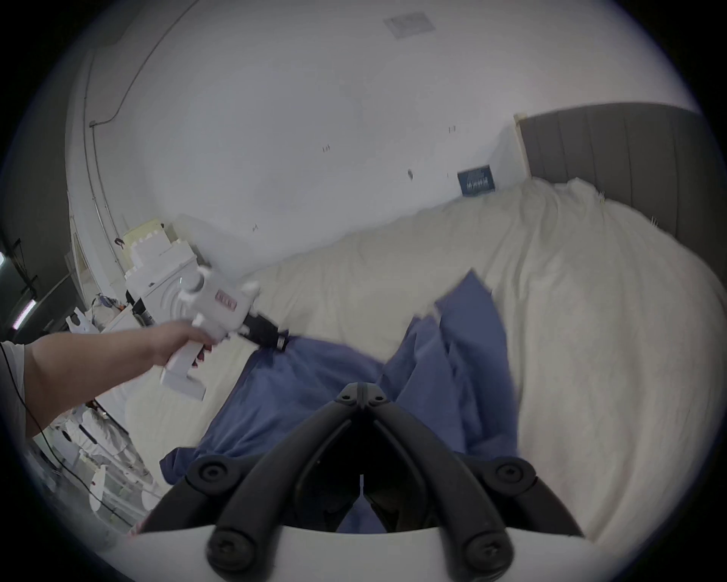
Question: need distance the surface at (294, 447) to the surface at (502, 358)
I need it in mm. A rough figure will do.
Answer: Straight line: 233 mm.

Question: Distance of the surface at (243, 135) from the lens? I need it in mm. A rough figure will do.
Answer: Close to 915 mm.

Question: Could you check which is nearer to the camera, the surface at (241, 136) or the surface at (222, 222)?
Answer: The surface at (241, 136) is nearer the lens.

